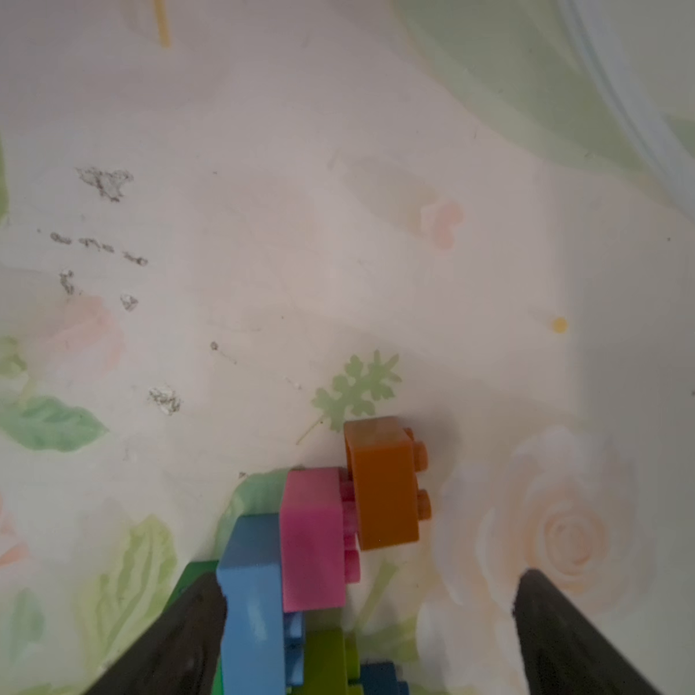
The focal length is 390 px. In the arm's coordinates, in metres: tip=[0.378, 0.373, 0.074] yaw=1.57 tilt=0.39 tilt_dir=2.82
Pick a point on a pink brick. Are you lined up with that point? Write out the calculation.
Pink brick: at (311, 512)
Going straight down, the gripper lands at: (360, 524)
Gap right in the image ≈ -0.015 m
Gap up in the image ≈ 0.004 m
Image right, in the arm's axes = (cos(yaw), sin(yaw)) = (cos(1.57), sin(1.57)) = (0.001, 1.000)
Image up, in the arm's axes = (-sin(yaw), cos(yaw)) = (-1.000, 0.001)
Move = gap right * image right + gap up * image up = -0.015 * (0.001, 1.000) + 0.004 * (-1.000, 0.001) = (-0.004, -0.015) m
Goal = tip + move = (0.378, 0.373) + (-0.004, -0.015) = (0.374, 0.358) m
Length of the move = sqrt((-0.004)^2 + (-0.015)^2) = 0.016 m
Lined up (within 0.02 m)? 0.016 < 0.02, so yes
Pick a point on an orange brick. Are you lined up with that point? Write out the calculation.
Orange brick: at (385, 457)
Going straight down, the gripper lands at: (360, 524)
Gap right in the image ≈ 0.008 m
Gap up in the image ≈ 0.020 m
Image right, in the arm's axes = (cos(yaw), sin(yaw)) = (cos(1.57), sin(1.57)) = (0.001, 1.000)
Image up, in the arm's axes = (-sin(yaw), cos(yaw)) = (-1.000, 0.001)
Move = gap right * image right + gap up * image up = 0.008 * (0.001, 1.000) + 0.020 * (-1.000, 0.001) = (-0.020, 0.008) m
Goal = tip + move = (0.378, 0.373) + (-0.020, 0.008) = (0.358, 0.381) m
Length of the move = sqrt((-0.020)^2 + 0.008^2) = 0.022 m
Lined up (within 0.02 m)? 0.022 >= 0.02, so no
